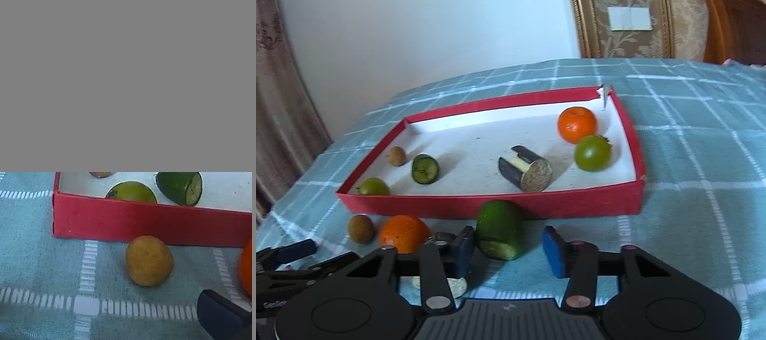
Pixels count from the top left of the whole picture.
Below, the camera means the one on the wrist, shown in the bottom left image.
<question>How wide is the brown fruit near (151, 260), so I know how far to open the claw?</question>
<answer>2.7 centimetres</answer>
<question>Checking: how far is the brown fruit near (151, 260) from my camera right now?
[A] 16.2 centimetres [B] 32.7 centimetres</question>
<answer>A</answer>
